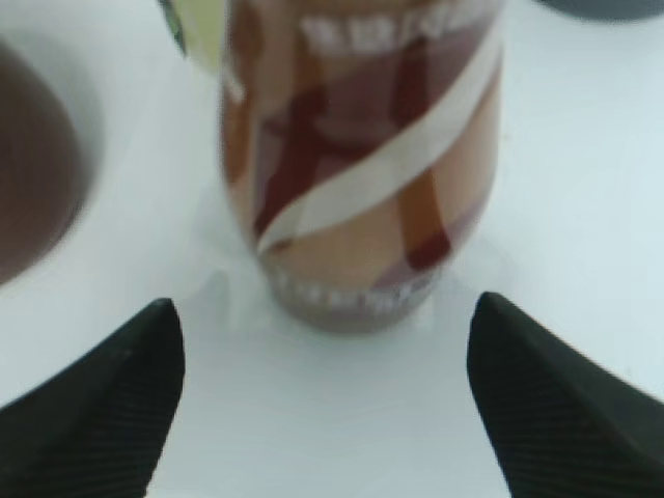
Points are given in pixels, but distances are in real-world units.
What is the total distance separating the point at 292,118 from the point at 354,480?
0.12m

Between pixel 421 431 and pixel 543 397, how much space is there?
68mm

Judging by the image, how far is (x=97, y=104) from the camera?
7.33 inches

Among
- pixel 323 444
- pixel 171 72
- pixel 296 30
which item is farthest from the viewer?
pixel 171 72

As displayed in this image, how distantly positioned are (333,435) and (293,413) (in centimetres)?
1.3

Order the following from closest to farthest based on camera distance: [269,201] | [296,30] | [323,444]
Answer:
[296,30], [269,201], [323,444]

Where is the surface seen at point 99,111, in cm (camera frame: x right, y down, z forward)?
(-8.5, -4.3, 18.5)

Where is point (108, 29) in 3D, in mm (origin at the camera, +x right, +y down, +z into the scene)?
(-87, -77, 198)

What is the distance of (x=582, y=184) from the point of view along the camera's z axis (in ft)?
0.57

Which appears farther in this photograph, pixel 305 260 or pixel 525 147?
pixel 525 147

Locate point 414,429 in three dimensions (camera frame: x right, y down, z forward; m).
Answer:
(0.023, 0.057, 0.147)

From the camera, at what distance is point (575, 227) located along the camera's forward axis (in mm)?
168

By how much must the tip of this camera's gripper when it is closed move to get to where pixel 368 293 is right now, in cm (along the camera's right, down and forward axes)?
(0.8, -1.3, -2.1)

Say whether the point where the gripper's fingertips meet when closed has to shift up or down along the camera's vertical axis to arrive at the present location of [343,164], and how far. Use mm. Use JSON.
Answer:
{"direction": "up", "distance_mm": 34}

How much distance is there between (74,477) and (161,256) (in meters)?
0.10

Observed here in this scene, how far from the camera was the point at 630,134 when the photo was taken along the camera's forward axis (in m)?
0.18

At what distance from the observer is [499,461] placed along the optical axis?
107 millimetres

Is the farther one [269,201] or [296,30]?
[269,201]

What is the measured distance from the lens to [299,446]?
0.479 feet

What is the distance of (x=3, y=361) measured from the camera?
15.4 centimetres

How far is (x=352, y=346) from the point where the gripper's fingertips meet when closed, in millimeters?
36

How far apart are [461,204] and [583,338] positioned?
0.319 ft

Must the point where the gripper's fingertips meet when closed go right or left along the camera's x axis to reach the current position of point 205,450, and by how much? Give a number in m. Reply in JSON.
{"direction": "left", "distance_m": 0.035}

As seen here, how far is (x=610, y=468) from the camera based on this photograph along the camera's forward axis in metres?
0.07

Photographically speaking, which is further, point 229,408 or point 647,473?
point 229,408

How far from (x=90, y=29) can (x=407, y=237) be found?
17.6 cm

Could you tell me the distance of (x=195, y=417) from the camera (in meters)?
0.15
